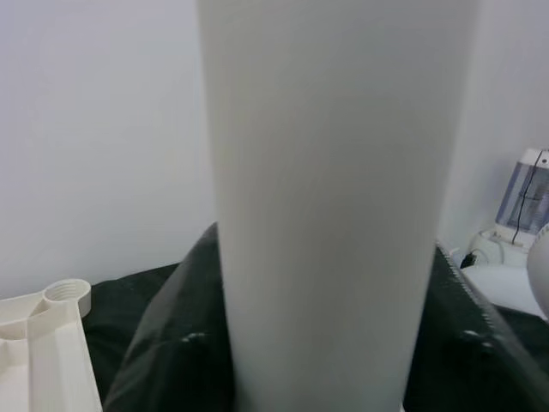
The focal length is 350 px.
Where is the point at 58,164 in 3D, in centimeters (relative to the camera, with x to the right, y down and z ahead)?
(-28.5, -5.3, 45.0)

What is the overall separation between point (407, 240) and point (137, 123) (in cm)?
50.2

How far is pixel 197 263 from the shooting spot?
0.069 m

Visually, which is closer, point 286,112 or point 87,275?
point 286,112

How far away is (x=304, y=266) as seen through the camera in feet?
0.197

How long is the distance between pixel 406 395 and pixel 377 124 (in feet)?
0.164

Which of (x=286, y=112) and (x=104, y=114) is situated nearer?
(x=286, y=112)

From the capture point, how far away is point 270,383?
0.059 metres

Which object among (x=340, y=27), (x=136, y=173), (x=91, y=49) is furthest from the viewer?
(x=136, y=173)

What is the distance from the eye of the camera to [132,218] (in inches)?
21.33

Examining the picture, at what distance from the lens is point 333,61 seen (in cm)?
5.0

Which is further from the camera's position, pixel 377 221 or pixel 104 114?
pixel 104 114

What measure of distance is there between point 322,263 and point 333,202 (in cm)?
1.1

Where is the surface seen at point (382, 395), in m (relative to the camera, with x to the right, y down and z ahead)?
(0.018, 0.033, 0.062)

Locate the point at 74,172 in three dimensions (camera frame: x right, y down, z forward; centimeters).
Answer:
(-27.3, -4.4, 46.5)

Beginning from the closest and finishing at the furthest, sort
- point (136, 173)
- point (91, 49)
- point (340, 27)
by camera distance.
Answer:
point (340, 27)
point (91, 49)
point (136, 173)

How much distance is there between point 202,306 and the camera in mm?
60

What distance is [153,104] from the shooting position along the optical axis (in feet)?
1.639

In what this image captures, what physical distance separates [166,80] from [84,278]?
1.042 ft

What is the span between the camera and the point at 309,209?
2.24 inches

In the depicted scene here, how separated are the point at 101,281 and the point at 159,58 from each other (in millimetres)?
343

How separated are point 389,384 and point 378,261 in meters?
0.022

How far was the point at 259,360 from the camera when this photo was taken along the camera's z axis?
5.9 centimetres
